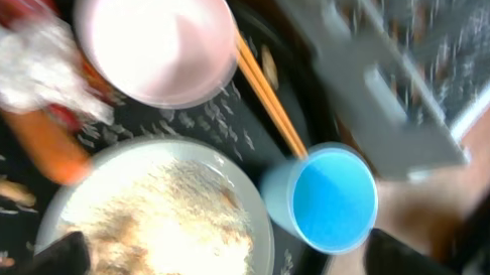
the bowl at (143, 148) approach-axis distance ahead of gripper (cm) ... 16.7
the bowl at (143, 148) horizontal side vs hand ... left
